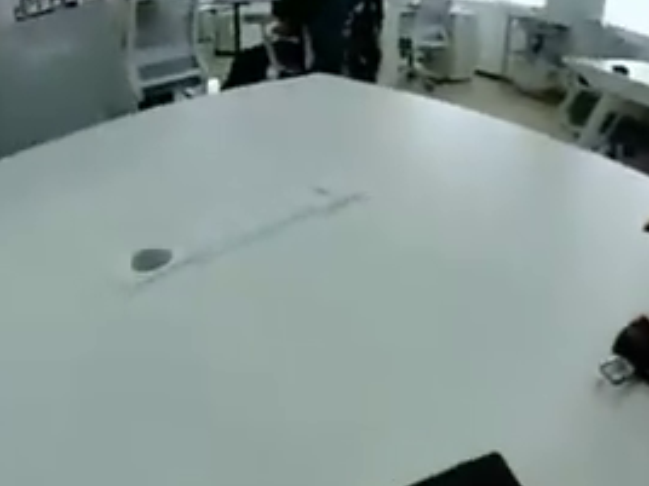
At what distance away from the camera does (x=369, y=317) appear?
394mm

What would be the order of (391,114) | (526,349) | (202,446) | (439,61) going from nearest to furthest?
(202,446) < (526,349) < (391,114) < (439,61)

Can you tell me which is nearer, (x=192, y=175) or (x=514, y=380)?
(x=514, y=380)

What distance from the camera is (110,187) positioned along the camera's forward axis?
0.634 metres

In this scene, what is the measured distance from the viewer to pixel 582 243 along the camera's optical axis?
0.510 metres

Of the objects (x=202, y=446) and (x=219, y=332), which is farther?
(x=219, y=332)

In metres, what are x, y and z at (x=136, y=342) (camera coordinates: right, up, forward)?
(-0.144, -0.072, 0.368)

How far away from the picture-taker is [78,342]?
0.369 metres

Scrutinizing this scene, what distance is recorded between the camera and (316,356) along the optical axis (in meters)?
0.355

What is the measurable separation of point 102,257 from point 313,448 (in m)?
0.307

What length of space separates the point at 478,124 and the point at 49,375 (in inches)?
30.80

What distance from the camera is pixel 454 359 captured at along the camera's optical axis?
13.88 inches

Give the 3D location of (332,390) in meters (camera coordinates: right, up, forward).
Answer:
(0.005, -0.097, 0.328)

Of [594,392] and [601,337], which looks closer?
[594,392]

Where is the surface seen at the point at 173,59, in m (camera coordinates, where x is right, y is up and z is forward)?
(-0.924, 1.159, 2.944)

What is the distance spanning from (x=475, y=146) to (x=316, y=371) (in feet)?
1.768

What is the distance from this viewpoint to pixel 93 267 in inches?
18.26

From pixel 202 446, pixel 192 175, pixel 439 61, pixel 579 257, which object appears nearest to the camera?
pixel 202 446

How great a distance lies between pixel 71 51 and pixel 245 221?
2.238 feet

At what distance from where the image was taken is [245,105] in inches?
37.86

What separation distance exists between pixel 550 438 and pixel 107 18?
1088 millimetres

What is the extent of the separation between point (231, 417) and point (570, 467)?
0.216 metres

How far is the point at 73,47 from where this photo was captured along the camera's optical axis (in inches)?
35.78
